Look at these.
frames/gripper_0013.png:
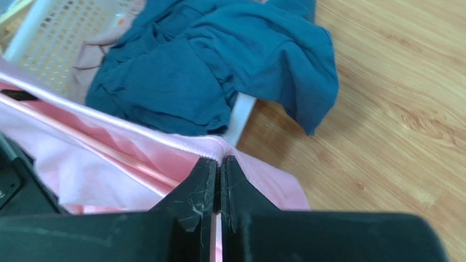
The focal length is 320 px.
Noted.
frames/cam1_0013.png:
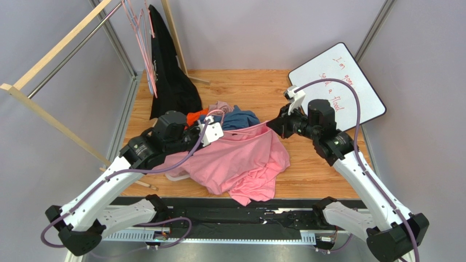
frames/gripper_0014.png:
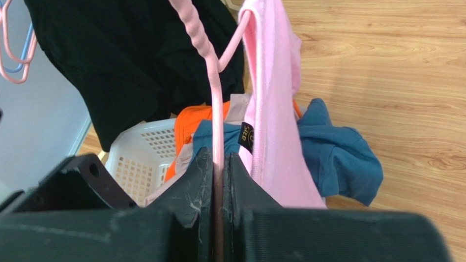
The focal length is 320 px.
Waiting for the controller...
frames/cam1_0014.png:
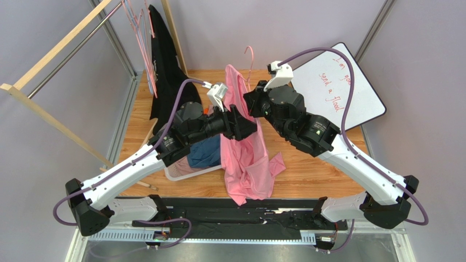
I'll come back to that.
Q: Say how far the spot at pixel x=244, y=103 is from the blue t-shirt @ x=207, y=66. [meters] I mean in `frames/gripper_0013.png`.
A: About 0.076 metres
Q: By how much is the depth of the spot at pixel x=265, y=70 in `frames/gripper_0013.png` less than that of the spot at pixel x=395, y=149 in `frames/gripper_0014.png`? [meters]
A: 0.201 metres
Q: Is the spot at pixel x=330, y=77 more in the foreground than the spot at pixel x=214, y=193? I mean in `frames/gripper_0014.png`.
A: No
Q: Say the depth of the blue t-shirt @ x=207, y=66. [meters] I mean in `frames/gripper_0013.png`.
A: About 0.361 metres
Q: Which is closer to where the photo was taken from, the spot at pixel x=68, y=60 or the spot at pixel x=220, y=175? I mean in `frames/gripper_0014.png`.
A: The spot at pixel x=220, y=175
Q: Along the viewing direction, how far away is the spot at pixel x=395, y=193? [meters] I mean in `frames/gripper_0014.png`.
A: About 0.472 metres
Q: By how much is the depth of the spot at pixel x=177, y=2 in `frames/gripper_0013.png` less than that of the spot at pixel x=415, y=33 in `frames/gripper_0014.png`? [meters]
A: 0.179 metres
